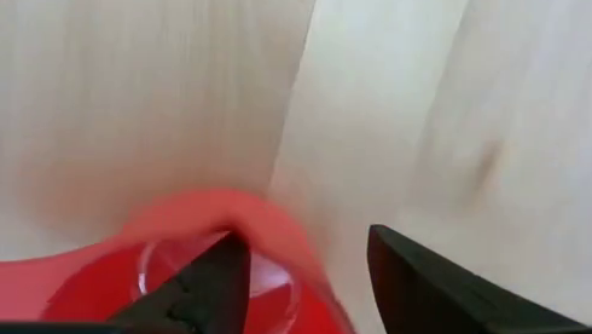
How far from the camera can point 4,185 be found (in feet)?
0.445

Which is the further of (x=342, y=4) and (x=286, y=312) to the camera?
(x=286, y=312)

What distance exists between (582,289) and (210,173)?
0.150m

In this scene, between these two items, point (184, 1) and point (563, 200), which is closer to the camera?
point (184, 1)

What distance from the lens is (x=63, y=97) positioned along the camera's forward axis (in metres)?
0.130

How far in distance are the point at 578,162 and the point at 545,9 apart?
5.5 cm

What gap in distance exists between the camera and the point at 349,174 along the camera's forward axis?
14.1 cm

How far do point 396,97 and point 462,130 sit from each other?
26 mm

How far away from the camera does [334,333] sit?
153 millimetres

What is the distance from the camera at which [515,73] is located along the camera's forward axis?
0.136 m

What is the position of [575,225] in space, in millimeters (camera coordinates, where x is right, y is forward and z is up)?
(103, 150, -22)

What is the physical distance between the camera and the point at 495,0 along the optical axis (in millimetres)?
131

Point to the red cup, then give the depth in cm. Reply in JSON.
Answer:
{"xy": [3, 287], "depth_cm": 14.2}

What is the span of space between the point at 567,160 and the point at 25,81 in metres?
0.192

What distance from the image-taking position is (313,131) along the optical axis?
137mm

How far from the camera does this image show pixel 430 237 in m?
0.148

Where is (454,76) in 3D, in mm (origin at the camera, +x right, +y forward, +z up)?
(53, 135, 30)
